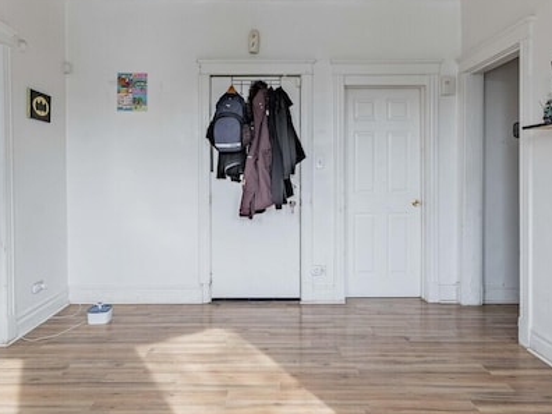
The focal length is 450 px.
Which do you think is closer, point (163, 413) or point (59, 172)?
point (163, 413)

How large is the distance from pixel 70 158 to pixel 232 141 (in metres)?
1.45

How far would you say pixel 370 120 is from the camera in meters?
4.03

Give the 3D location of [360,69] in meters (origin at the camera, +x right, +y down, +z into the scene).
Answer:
(0.73, -1.21, 3.84)

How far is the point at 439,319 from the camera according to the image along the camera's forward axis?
3.56 meters

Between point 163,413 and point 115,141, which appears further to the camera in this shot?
point 115,141

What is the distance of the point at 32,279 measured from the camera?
3.36 m

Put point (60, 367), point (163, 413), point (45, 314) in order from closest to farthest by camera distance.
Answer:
point (163, 413), point (60, 367), point (45, 314)

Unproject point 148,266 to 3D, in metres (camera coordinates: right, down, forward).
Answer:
(-1.12, 0.52, 3.96)

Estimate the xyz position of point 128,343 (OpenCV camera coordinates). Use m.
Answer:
(-1.00, 0.92, 3.07)

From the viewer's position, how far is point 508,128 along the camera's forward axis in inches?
154

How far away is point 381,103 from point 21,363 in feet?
11.1

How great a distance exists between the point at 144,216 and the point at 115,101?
41.1 inches

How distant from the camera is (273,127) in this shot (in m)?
3.71

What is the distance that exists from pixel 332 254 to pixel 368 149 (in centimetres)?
100

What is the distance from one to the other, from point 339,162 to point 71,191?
7.72 ft

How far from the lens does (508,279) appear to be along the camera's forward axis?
4.02 metres

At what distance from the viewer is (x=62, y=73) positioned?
3745 millimetres

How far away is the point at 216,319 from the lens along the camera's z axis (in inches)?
140

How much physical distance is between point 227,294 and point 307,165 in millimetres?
1351

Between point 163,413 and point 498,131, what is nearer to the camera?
point 163,413

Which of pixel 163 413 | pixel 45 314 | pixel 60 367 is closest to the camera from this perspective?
pixel 163 413

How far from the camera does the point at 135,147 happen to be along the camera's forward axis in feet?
12.7
